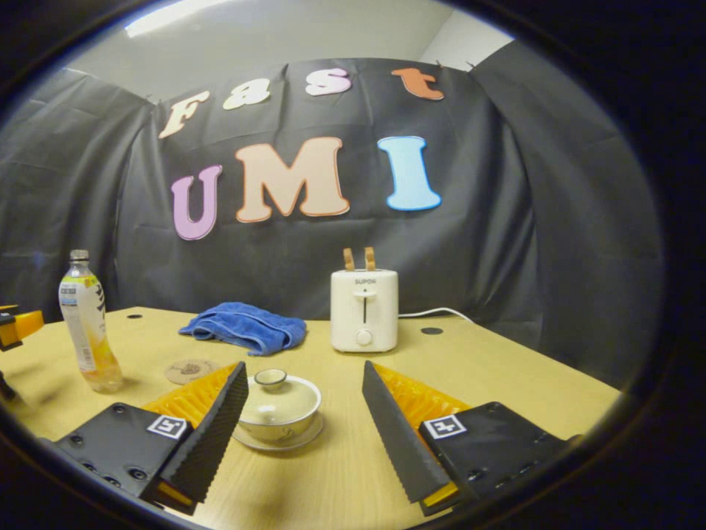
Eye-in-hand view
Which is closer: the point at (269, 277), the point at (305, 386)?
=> the point at (305, 386)
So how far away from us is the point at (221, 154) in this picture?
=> 75.2 cm
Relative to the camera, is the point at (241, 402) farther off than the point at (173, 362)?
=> nope
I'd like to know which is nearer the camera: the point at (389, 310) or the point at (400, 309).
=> the point at (389, 310)
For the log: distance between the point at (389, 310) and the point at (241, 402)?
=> 36.4 cm
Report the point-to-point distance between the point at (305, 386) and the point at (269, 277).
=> 64.0 cm
